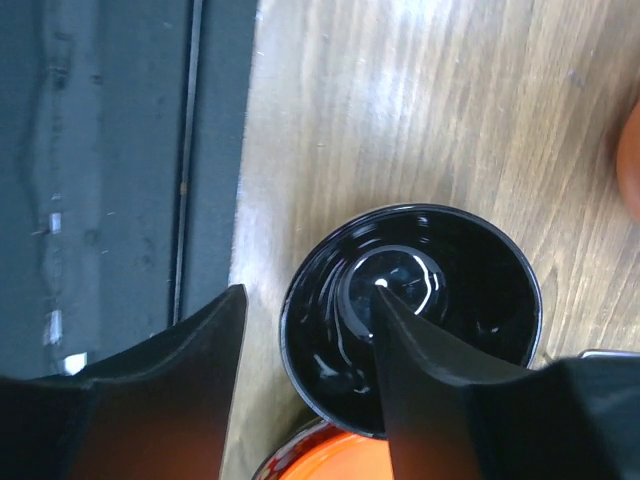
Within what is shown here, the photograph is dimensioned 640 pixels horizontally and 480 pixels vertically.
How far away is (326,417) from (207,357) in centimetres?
10.2

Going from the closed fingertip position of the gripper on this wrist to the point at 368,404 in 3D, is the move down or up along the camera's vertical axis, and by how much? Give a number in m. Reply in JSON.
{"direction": "down", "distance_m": 0.059}

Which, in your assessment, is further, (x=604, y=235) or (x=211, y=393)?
(x=604, y=235)

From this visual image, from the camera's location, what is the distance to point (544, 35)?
19.2cm

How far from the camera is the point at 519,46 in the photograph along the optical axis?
0.193 metres

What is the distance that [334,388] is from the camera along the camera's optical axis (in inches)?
7.45

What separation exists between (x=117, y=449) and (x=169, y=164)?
171 millimetres

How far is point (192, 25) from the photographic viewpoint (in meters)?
0.188

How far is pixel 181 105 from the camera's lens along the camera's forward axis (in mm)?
198

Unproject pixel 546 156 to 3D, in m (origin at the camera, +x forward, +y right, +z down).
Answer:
(0.208, 0.120, -0.046)

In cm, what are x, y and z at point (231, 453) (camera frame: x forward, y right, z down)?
(25.4, -6.0, 13.8)

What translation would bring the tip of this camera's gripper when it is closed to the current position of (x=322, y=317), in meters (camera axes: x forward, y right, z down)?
(0.044, 0.006, 0.017)

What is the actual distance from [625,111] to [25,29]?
301 mm

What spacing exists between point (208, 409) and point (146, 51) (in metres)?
0.173

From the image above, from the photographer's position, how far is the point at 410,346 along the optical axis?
87 millimetres

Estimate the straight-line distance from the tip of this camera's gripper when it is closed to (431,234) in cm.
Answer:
7.2

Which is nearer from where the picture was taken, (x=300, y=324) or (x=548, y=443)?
(x=548, y=443)

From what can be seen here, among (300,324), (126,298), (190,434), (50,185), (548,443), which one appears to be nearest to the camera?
(548,443)

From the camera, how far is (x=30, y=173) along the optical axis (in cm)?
20.1

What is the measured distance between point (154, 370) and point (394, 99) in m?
0.172

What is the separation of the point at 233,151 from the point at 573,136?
180 mm

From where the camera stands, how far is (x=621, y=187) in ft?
0.675

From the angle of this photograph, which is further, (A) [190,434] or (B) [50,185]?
(B) [50,185]

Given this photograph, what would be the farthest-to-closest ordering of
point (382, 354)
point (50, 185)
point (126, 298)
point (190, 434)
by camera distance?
point (126, 298) → point (50, 185) → point (382, 354) → point (190, 434)

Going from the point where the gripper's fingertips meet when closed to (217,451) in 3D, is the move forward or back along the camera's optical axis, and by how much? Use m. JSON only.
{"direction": "back", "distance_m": 0.045}

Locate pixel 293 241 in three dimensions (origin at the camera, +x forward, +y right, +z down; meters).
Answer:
(0.217, -0.016, 0.000)

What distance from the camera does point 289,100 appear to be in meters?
0.197
